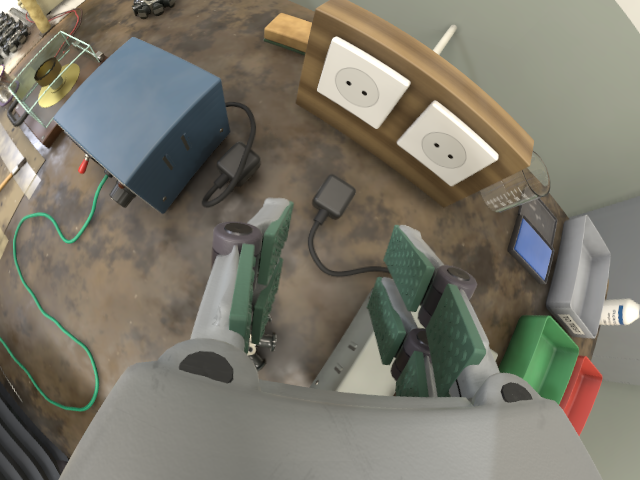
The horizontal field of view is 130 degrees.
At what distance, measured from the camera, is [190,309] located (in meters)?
0.28

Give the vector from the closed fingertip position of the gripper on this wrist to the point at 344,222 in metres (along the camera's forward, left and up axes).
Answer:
(0.207, -0.023, 0.037)

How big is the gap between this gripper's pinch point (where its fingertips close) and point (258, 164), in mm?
202

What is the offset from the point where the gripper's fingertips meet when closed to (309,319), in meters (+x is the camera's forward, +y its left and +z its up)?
(0.180, 0.018, -0.073)

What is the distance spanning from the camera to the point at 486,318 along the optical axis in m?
0.35

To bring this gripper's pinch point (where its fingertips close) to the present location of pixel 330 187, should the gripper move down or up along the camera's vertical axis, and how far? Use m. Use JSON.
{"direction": "up", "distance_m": 0.071}

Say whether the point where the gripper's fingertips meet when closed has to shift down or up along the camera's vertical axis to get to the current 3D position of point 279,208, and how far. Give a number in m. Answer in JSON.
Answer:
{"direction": "up", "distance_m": 0.029}

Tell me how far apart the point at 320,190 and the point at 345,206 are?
0.03m

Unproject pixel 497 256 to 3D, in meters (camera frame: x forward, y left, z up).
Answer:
(0.373, -0.272, -0.025)

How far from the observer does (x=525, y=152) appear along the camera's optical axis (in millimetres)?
212

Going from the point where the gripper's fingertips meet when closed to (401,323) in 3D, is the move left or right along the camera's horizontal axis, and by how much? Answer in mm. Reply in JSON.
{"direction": "right", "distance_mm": 27}

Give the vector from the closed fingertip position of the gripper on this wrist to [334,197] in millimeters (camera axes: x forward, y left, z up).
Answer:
(164, -9, 60)

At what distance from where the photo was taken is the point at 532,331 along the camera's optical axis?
0.32m

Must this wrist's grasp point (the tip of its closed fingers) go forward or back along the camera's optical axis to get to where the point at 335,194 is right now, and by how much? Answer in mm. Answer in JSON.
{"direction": "forward", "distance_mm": 165}

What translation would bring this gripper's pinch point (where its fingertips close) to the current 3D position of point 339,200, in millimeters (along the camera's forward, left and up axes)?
(164, -14, 57)

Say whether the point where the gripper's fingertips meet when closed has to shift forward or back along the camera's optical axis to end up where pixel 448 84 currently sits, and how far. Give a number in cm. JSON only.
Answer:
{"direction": "forward", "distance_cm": 7.8}

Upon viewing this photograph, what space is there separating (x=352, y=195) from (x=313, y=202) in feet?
0.14

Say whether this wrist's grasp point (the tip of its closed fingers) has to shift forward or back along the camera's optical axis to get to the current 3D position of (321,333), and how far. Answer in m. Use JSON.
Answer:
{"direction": "forward", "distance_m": 0.180}

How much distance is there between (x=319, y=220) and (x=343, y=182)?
4.9 centimetres

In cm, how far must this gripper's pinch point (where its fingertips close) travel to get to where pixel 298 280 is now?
19.0
